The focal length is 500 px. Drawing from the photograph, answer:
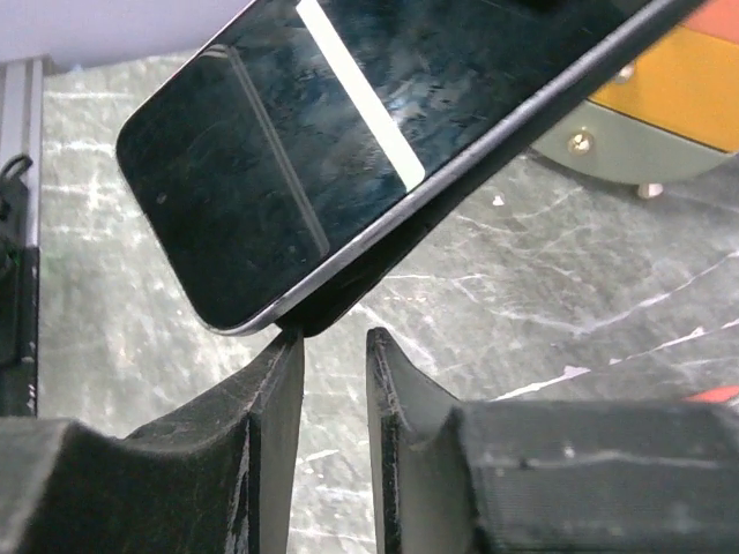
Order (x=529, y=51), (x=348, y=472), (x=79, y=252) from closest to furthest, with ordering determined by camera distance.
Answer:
(x=529, y=51) < (x=348, y=472) < (x=79, y=252)

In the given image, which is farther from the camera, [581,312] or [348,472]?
[581,312]

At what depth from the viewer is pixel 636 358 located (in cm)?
41.9

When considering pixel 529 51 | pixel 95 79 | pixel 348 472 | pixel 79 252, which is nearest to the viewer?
pixel 529 51

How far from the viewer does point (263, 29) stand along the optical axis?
0.388ft

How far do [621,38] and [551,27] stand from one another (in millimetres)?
14

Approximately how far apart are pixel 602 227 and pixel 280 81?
44.1cm

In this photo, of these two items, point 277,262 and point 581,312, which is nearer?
point 277,262

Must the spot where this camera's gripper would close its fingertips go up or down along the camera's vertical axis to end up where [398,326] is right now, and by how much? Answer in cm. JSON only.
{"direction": "down", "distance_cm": 2.4}

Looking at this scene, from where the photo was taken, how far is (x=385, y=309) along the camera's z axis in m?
0.435

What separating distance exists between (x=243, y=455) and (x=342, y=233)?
0.053 m

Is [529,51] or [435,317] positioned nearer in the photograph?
[529,51]

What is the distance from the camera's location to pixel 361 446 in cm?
37.8

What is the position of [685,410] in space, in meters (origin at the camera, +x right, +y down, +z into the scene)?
(0.022, 0.009, 0.036)

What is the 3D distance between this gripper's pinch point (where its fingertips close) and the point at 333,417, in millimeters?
256

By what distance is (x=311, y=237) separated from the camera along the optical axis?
11.1cm

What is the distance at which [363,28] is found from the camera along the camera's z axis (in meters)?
0.113

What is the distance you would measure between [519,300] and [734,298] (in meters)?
0.194

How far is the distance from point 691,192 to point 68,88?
2.256 ft

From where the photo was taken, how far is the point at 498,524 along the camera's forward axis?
3.2 centimetres

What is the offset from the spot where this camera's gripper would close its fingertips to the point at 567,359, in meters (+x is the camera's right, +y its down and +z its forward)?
(0.173, 0.050, 0.267)

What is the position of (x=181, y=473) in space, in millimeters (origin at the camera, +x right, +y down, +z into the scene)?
(-18, 19, 48)

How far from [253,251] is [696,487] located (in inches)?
3.79

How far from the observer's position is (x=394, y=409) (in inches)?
3.34

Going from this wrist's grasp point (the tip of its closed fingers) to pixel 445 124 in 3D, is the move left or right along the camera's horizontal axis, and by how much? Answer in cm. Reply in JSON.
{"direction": "right", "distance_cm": 2.6}

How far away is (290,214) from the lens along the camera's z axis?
0.369 ft

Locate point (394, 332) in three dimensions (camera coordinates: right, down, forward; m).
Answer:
(0.020, 0.047, 0.424)
